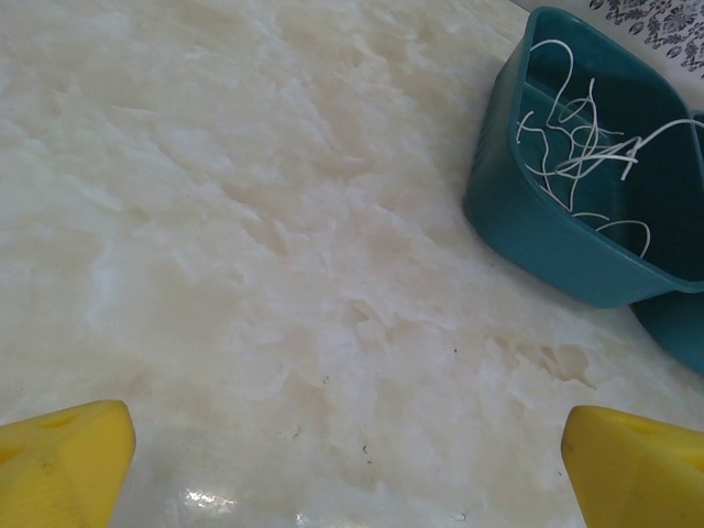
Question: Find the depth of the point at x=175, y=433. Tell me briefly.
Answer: Measured from the camera, the point at x=175, y=433 is 17.5 cm away.

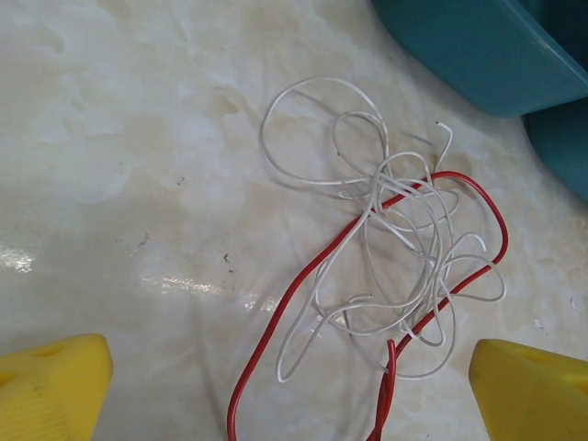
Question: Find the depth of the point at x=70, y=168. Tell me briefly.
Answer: Measured from the camera, the point at x=70, y=168 is 13.0 cm away.

